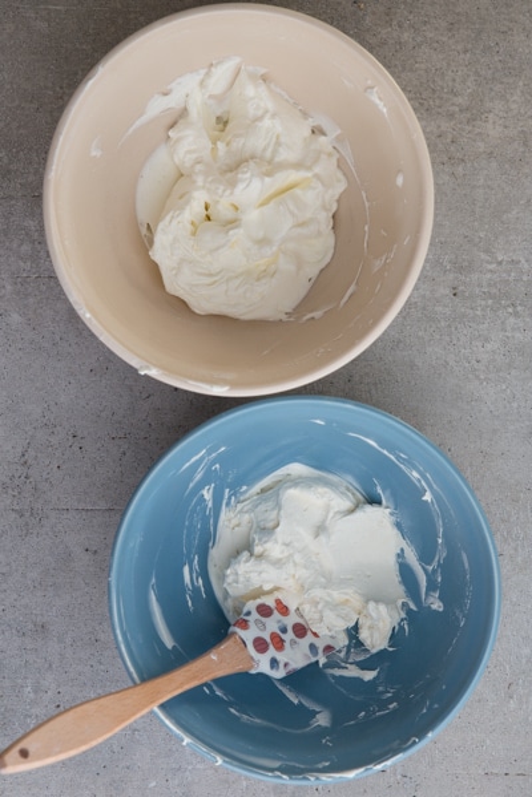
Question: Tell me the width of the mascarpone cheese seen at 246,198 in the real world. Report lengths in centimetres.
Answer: Around 10.6 centimetres.

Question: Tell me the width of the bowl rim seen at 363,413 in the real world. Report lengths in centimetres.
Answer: Around 23.4 centimetres.

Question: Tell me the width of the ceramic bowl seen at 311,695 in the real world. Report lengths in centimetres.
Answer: Around 24.2 centimetres.

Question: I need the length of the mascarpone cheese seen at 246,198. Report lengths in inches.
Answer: Around 6.2 inches.

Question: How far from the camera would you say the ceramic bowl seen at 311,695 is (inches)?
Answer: Around 28.0 inches.

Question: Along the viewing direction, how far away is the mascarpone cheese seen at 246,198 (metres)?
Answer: Around 0.661 metres.

